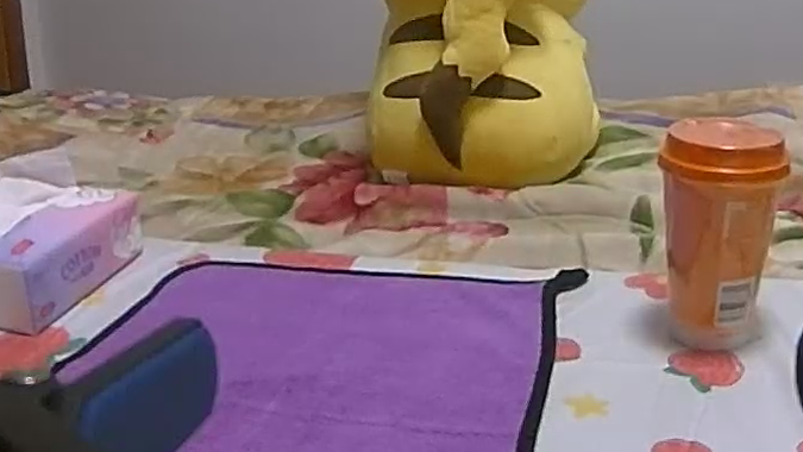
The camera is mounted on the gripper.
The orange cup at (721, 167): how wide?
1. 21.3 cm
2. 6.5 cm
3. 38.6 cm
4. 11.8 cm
2.
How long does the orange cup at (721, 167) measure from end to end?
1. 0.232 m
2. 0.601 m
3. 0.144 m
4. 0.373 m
3.
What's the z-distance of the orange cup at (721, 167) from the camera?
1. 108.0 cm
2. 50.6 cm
2.
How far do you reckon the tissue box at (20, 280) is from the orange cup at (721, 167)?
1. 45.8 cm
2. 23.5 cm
1.
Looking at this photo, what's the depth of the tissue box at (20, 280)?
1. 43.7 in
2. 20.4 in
2.
